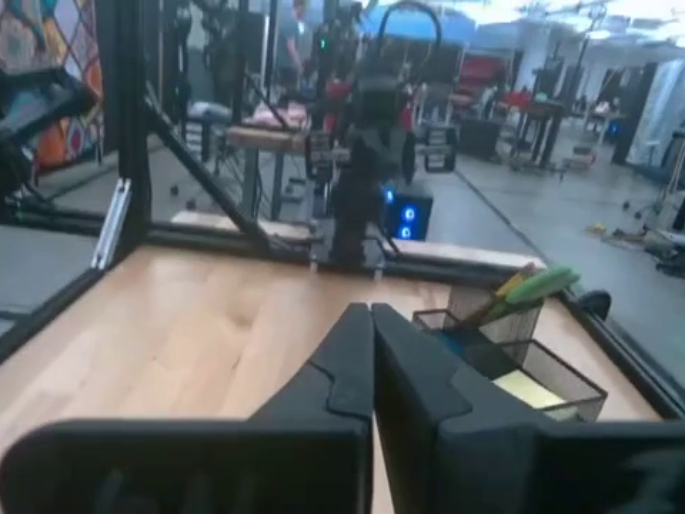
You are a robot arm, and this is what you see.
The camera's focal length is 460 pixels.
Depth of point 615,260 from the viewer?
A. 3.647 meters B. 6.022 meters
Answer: A.
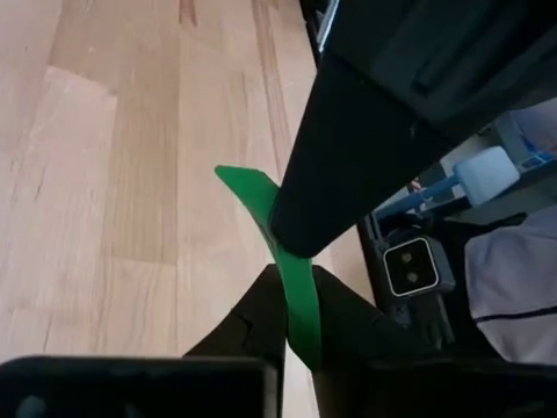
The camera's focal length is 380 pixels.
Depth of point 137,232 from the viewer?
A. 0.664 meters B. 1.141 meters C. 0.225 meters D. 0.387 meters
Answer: C.
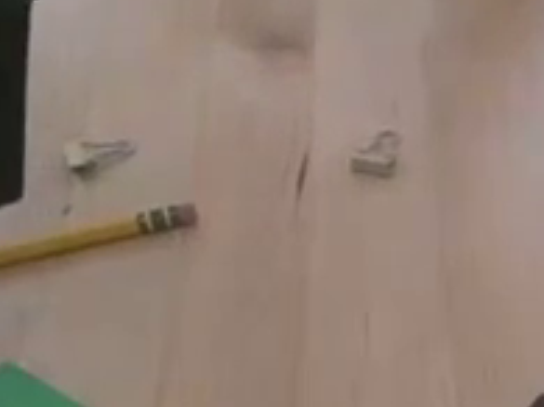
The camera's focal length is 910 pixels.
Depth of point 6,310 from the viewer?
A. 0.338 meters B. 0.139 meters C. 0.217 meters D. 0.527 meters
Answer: A.
